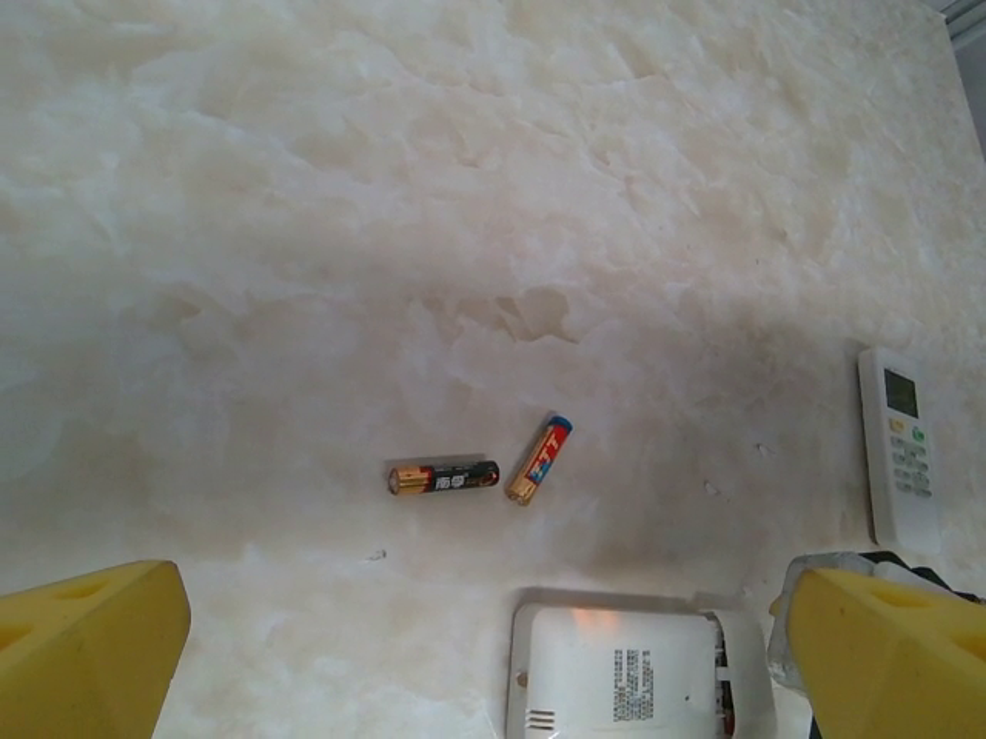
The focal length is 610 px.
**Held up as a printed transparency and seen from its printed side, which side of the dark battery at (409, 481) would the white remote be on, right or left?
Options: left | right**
right

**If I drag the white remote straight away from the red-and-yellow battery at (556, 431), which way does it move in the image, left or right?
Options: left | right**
right

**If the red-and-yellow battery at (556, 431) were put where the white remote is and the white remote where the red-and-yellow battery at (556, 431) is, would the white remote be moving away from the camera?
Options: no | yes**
no

